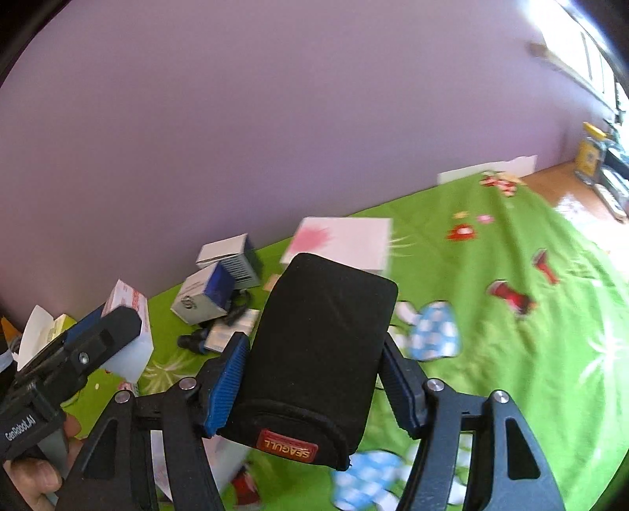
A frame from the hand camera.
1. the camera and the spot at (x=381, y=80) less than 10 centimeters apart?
no
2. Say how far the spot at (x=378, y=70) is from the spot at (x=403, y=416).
26.8 centimeters
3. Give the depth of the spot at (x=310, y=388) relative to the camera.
8.7 centimeters
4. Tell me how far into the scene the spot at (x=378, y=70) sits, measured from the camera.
16.9 centimeters
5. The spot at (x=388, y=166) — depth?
24.8 centimeters
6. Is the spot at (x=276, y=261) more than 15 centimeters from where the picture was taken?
yes
